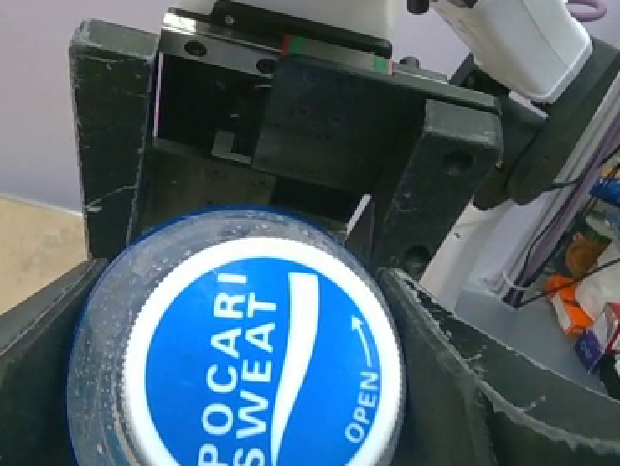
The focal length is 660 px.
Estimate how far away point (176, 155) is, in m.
0.201
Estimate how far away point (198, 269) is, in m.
0.102
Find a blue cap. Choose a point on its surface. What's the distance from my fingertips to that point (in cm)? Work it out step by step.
Where the fingertips would meet: pixel (242, 279), depth: about 14.8 cm
Blue cap: pixel (262, 362), depth: about 9.7 cm
Ahead = object depth - fingertip depth = 9.7 - 14.8 = -5.1 cm
Right of the fingertips: about 0.6 cm
Down from the fingertips: about 0.4 cm
Distance = sqrt(ahead^2 + right^2 + down^2) = sqrt((-5.1)^2 + 0.6^2 + 0.4^2) = 5.2 cm
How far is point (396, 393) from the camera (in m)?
0.099
